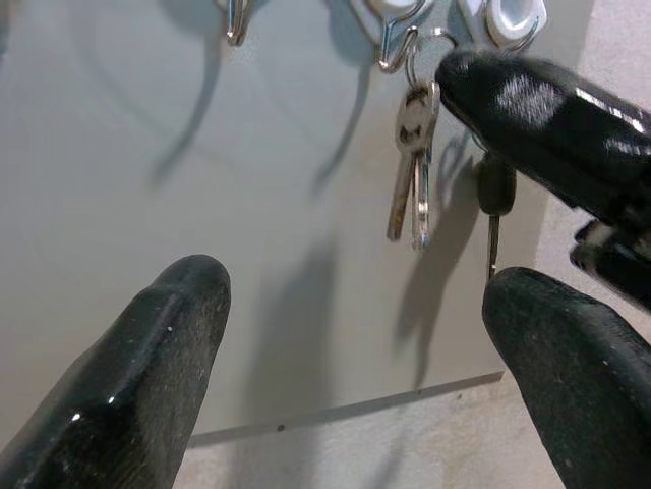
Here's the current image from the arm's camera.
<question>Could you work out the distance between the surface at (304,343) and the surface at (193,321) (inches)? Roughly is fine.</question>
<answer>5 inches</answer>
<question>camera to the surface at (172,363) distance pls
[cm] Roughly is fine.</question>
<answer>7 centimetres</answer>
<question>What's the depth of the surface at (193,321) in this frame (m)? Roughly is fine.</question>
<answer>0.08 metres</answer>
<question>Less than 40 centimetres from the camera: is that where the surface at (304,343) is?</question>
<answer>yes</answer>
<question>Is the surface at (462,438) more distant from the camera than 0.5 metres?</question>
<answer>no</answer>
